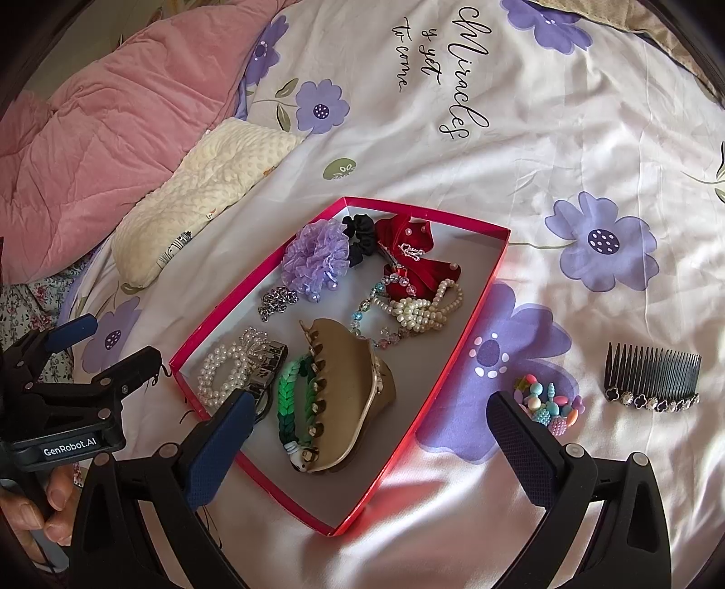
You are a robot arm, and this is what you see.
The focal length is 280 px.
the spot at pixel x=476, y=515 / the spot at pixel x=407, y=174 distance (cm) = 38.3
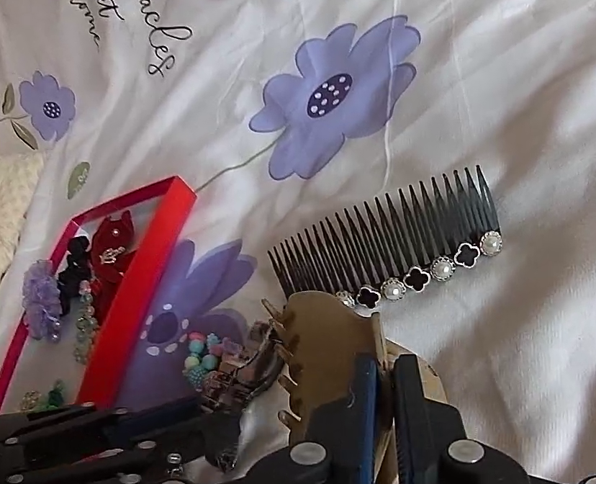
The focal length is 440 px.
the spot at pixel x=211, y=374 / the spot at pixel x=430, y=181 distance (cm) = 16.4
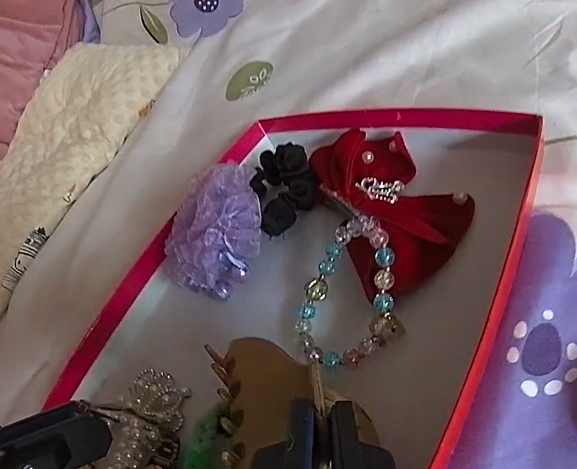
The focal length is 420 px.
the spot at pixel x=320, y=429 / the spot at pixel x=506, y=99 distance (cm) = 24.0
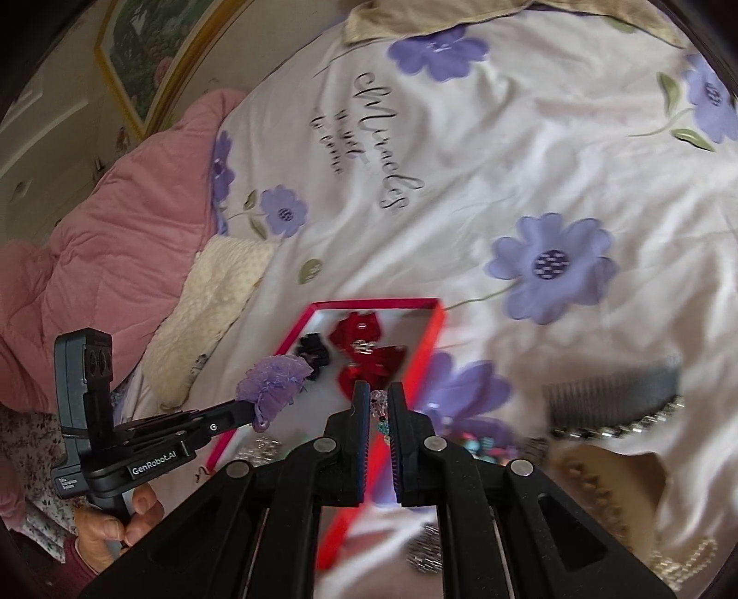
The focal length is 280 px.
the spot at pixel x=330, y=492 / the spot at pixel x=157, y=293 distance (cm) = 72.6
